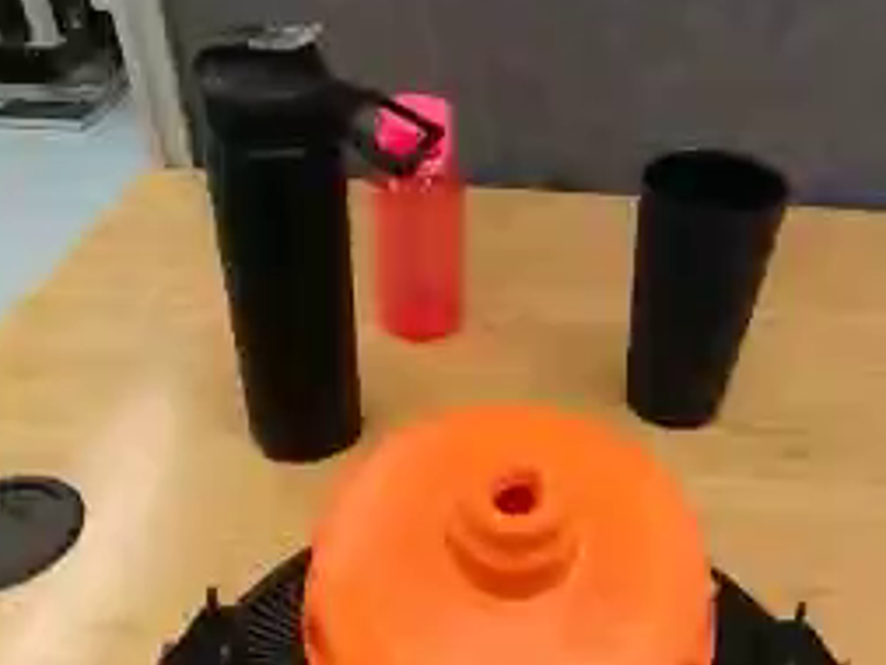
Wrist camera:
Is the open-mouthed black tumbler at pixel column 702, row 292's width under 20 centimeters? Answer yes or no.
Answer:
yes
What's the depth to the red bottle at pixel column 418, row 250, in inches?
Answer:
about 24.1 inches
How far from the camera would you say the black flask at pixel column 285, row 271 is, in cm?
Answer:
about 45.4 centimeters
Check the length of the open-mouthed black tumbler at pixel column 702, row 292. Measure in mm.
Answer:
about 178 millimeters
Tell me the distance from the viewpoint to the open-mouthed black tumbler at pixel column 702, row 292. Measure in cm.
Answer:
about 50.2 centimeters
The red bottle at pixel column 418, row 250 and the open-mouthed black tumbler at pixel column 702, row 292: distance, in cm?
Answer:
about 21.8 centimeters
